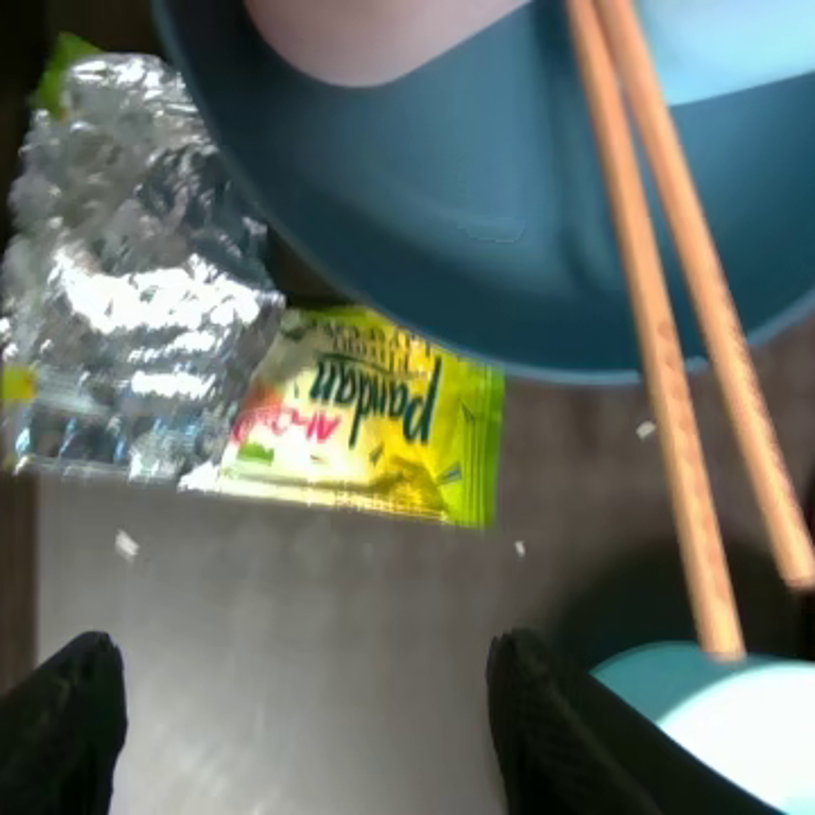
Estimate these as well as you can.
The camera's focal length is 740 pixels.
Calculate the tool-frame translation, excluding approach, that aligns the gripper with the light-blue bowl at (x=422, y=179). Move the gripper 1.3 inches to the right and 1.6 inches up.
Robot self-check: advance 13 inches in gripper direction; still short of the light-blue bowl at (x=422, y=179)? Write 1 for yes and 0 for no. 0
